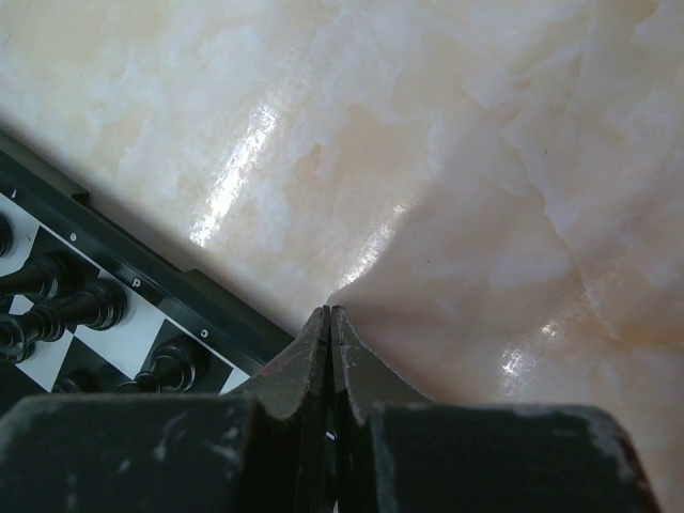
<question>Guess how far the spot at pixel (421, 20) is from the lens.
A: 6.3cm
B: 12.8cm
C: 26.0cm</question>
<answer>B</answer>
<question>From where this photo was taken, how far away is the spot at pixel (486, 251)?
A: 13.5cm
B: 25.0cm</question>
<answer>A</answer>
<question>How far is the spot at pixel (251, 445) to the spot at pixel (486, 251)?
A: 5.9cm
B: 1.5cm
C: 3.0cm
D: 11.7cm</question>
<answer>D</answer>
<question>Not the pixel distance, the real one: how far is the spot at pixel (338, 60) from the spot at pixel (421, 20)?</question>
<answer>2.8cm.</answer>
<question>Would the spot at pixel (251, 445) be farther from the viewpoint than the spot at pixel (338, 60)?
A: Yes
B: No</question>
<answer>B</answer>
